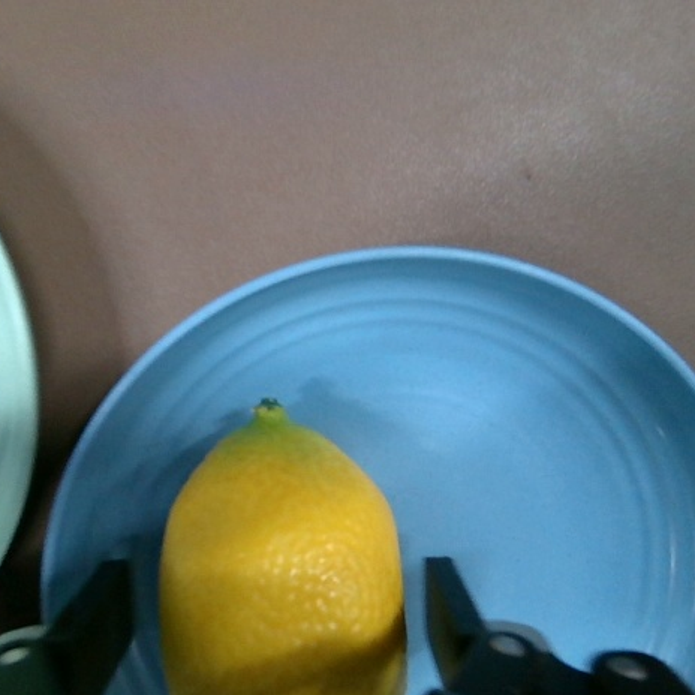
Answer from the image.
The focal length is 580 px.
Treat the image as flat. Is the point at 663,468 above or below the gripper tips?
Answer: above
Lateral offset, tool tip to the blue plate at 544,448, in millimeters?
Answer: right 74 millimeters
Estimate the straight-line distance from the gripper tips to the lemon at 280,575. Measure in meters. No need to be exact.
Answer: approx. 0.05 meters
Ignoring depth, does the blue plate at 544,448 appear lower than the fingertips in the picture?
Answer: no
